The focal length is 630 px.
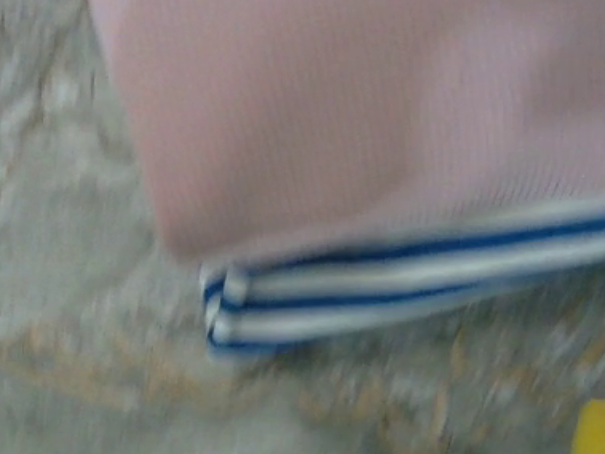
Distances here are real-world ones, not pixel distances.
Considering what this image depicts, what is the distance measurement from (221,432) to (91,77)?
0.398ft

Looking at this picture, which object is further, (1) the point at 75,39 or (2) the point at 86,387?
(1) the point at 75,39

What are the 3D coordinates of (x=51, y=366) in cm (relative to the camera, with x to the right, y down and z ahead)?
(-7.0, 3.9, 17.1)

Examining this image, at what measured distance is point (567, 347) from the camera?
16.8cm

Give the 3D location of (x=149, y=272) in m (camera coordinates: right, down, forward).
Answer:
(-0.045, 0.013, 0.179)

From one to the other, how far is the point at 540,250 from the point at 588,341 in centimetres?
5.5

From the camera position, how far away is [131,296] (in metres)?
0.177

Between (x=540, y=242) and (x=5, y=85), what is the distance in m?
0.175

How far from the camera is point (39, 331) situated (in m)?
0.174

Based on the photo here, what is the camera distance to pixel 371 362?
0.168 meters

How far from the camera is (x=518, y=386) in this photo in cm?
16.5

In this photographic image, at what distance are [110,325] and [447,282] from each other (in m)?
0.096

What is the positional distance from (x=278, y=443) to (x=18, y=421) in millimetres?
71

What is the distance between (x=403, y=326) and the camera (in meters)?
0.171

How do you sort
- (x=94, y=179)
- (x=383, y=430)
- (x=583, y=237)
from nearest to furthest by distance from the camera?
(x=583, y=237)
(x=383, y=430)
(x=94, y=179)

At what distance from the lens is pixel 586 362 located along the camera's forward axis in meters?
0.166

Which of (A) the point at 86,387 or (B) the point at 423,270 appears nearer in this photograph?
(B) the point at 423,270

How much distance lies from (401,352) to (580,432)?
0.072 m

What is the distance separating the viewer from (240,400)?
0.166m

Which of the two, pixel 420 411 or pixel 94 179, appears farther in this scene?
pixel 94 179

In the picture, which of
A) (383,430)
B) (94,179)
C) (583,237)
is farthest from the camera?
(94,179)

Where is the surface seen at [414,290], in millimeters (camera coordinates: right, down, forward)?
(23, 13, 131)

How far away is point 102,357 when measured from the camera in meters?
0.171
